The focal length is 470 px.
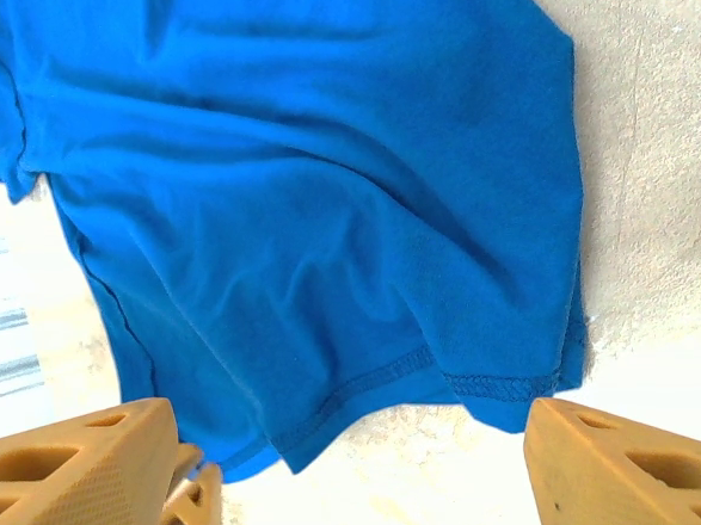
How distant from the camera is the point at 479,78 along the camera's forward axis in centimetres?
15.2

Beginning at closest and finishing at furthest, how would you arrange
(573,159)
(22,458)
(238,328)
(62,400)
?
(22,458) → (573,159) → (238,328) → (62,400)

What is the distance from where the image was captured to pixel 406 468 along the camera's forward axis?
0.212 meters

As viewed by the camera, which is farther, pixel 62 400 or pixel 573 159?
pixel 62 400

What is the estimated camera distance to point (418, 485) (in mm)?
210

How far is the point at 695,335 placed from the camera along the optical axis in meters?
0.129

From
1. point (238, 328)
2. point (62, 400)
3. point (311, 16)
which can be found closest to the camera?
point (311, 16)

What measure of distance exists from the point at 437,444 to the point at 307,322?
77 mm

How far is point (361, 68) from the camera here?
179mm

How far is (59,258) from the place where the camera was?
0.511 meters

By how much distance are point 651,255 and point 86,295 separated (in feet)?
1.605

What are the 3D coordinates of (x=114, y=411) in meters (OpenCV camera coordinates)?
(-0.043, 0.027, 0.086)

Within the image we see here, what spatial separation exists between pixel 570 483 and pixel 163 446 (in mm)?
74

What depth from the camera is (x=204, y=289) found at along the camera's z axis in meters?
0.263

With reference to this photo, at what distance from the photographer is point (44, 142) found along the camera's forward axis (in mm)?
414

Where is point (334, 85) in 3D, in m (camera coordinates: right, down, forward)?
(-0.006, -0.071, 0.187)

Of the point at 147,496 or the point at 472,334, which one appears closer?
the point at 147,496

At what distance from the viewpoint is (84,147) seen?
14.05 inches

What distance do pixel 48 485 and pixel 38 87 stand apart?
0.440 meters

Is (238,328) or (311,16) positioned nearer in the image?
(311,16)

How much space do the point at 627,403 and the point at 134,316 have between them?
33.3 centimetres

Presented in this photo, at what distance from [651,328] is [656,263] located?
1.9 cm

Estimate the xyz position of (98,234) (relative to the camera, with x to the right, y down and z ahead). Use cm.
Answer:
(-20.0, -2.2, 36.9)
